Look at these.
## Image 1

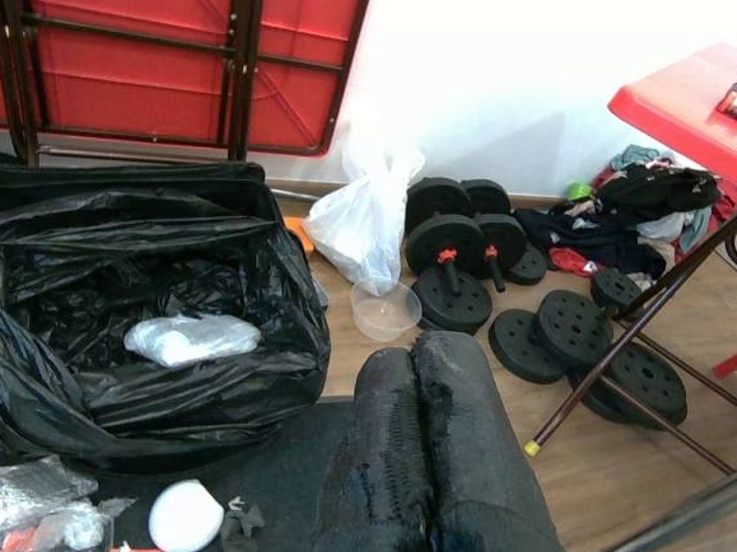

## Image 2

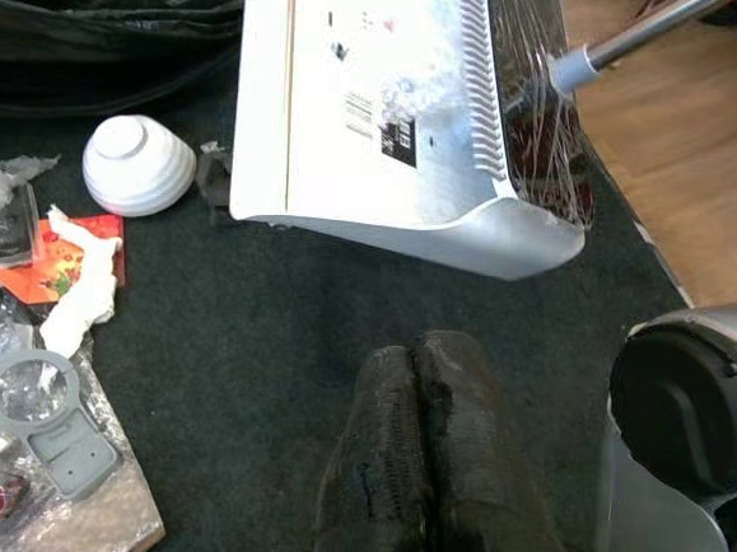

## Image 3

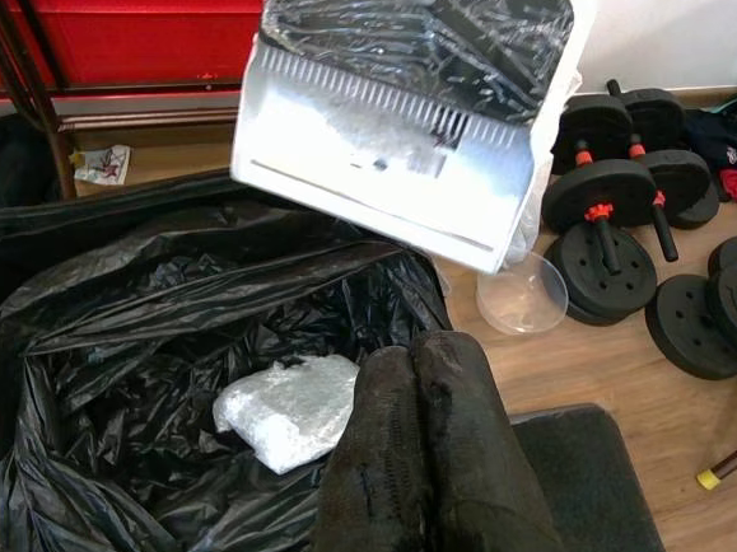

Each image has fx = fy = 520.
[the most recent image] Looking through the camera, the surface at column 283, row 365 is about 71.1 centimetres away.
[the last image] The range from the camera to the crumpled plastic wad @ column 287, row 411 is 62.6 centimetres.
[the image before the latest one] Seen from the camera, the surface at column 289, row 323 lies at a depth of 48.7 centimetres.
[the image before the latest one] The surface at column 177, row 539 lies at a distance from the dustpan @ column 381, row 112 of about 35.0 centimetres.
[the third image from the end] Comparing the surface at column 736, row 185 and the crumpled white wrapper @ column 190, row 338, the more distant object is the crumpled white wrapper @ column 190, row 338.
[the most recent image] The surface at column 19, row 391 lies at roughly 50.7 centimetres from the camera.
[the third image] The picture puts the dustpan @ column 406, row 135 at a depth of 44.1 centimetres.
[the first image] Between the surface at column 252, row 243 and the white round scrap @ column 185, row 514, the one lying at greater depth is the surface at column 252, row 243.
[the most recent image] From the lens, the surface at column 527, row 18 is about 38.1 centimetres away.
